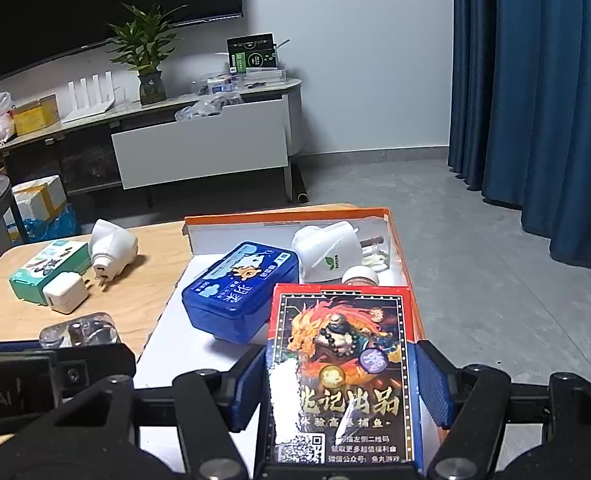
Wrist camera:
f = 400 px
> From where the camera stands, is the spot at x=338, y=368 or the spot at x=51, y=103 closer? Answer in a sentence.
It's the spot at x=338, y=368.
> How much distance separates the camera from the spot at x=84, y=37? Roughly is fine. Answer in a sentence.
It's roughly 1.4 m from the lens.
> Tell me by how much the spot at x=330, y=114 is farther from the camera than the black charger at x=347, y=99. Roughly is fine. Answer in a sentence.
This photo doesn't show any black charger.
